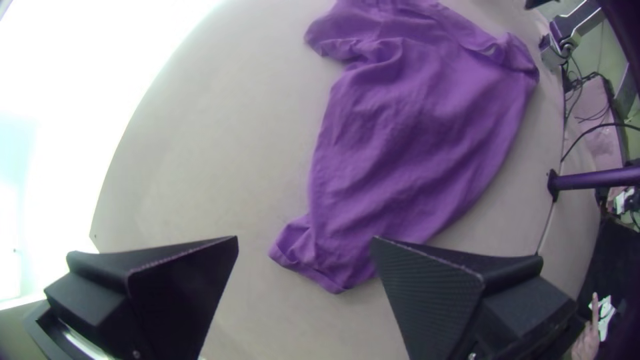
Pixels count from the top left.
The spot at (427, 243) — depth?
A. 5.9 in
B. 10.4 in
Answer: B
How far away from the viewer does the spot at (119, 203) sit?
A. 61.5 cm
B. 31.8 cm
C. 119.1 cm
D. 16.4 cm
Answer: B
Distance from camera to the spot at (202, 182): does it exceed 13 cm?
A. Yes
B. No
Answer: A
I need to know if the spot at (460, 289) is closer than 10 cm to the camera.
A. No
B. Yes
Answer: B
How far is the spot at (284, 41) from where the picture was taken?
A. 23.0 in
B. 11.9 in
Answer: B
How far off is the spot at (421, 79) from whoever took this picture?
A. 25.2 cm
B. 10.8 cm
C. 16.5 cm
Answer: A
